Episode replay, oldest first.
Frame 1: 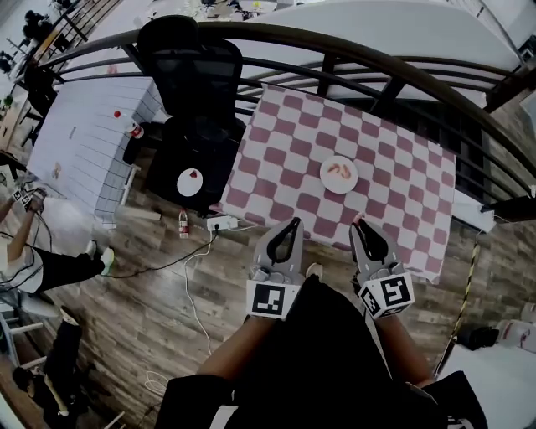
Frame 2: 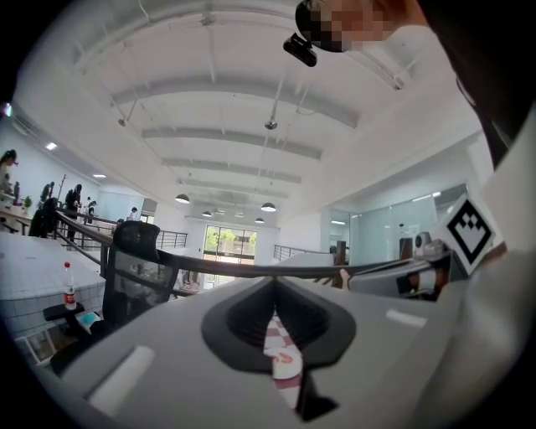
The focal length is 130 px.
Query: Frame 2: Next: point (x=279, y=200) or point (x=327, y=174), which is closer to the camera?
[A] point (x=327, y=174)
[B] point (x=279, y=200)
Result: A
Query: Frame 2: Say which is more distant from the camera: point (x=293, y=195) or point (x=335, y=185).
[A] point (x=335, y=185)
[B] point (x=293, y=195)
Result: B
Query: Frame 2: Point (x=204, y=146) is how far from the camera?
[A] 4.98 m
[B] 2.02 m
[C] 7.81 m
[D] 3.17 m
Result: D
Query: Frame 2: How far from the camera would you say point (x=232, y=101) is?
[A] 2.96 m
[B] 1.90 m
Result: B
